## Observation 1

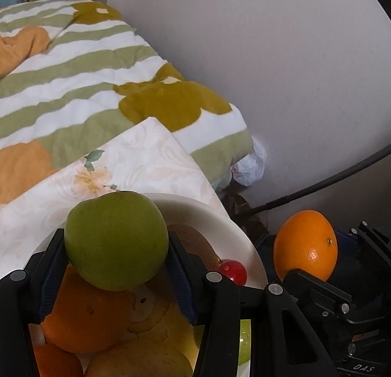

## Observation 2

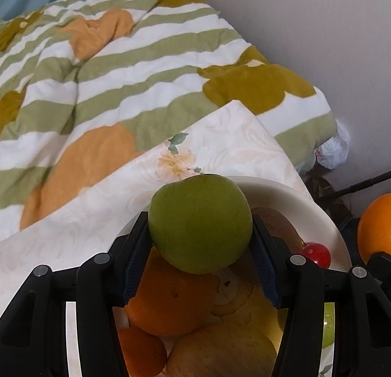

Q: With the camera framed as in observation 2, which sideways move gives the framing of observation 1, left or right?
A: right
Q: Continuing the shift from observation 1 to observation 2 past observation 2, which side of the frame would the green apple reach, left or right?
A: right
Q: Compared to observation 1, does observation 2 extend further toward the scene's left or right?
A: left
